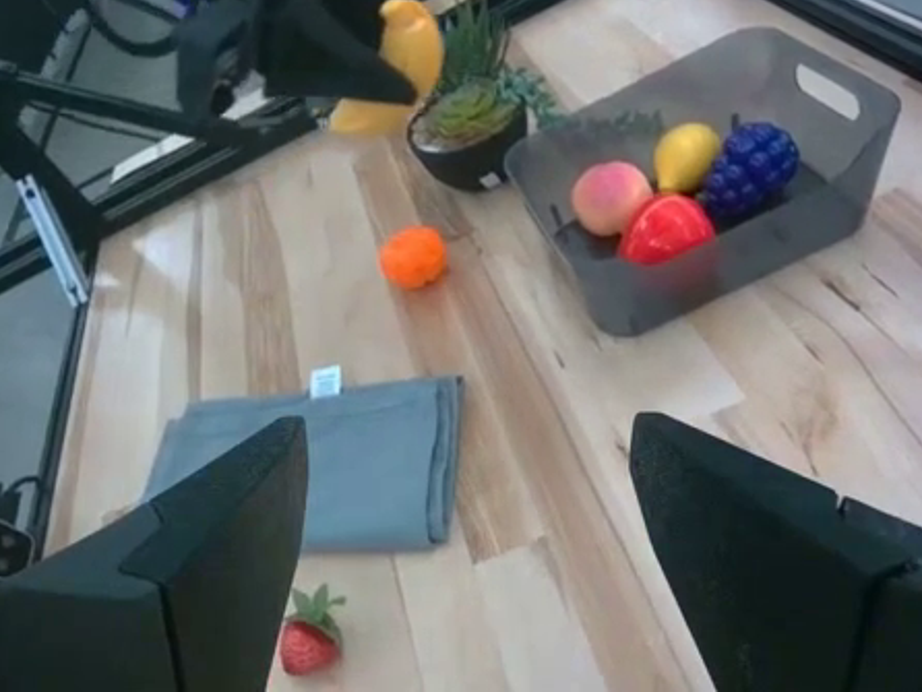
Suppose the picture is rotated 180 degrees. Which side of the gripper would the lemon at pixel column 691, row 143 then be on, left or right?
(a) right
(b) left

b

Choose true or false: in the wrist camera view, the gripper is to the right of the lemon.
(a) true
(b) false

b

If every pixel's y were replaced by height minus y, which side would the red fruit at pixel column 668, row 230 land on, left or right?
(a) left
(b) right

b

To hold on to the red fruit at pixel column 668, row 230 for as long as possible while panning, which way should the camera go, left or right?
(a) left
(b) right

b

